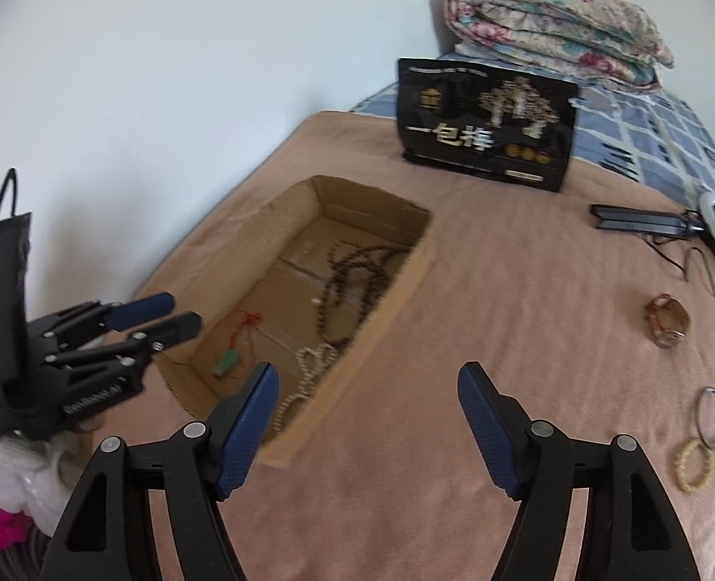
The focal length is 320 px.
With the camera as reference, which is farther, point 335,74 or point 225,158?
point 335,74

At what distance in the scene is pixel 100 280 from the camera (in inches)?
13.49

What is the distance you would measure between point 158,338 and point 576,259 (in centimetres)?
38.2

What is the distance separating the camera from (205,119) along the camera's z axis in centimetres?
38.6

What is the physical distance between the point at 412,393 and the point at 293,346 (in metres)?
0.117

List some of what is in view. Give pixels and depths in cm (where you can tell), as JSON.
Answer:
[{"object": "black printed bag", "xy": [487, 122], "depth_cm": 32.5}, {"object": "brown bead necklace", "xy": [353, 276]}, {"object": "watch", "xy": [666, 321]}, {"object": "shallow cardboard box", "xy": [399, 280], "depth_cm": 24.3}, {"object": "metal ring", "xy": [712, 417]}, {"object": "bead bracelet", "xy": [694, 465]}]

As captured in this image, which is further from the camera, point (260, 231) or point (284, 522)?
point (260, 231)

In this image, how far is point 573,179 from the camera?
1.135 feet

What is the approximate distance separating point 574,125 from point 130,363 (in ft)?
1.503

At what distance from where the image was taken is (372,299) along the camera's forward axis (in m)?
0.295

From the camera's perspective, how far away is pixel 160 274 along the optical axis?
392 millimetres

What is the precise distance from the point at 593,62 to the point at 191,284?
3.653 feet

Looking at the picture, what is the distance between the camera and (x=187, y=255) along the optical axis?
0.402 meters

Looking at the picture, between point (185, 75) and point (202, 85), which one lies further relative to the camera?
point (202, 85)

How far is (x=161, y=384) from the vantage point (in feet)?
0.976

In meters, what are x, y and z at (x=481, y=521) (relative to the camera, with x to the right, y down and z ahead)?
(0.090, 0.172, 0.173)

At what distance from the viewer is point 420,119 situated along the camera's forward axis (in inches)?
14.23

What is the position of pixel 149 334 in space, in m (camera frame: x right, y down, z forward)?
(-0.122, 0.026, 0.155)
